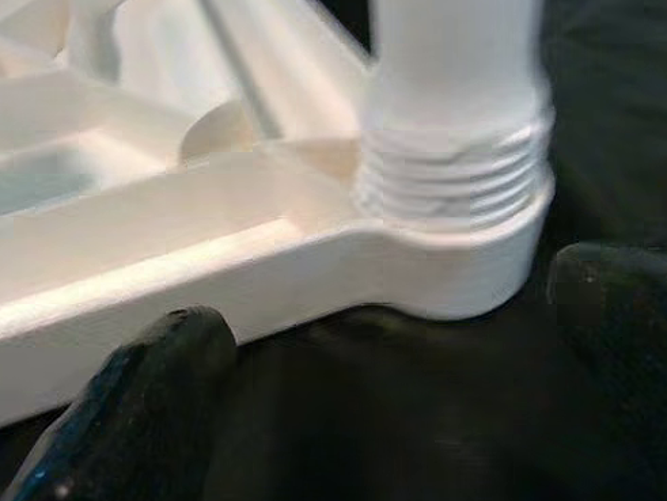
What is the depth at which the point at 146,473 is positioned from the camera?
0.07 m

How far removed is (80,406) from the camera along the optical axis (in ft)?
0.22

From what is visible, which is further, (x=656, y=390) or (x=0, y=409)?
(x=0, y=409)

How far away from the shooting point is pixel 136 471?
0.07m

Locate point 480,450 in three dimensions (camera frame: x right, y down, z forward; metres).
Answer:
(0.035, 0.048, 0.133)

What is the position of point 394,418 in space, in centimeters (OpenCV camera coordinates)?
(1.6, 4.3, 14.1)

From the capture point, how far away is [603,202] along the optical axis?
17.4 cm

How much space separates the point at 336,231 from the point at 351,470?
57mm

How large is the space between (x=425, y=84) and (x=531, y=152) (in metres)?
0.03

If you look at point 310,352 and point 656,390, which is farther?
point 310,352

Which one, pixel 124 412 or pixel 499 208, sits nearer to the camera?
pixel 124 412

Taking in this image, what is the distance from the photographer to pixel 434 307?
157mm

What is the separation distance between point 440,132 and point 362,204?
33 mm

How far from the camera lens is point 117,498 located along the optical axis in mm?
62

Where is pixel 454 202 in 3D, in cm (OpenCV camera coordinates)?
(2.9, -1.2, 13.2)

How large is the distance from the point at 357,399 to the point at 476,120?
76 millimetres

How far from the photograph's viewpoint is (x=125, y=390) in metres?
0.07

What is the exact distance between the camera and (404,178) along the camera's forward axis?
0.13m

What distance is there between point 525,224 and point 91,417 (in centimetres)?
11.0

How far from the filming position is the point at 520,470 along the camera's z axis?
0.13 meters

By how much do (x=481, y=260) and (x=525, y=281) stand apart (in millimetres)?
31
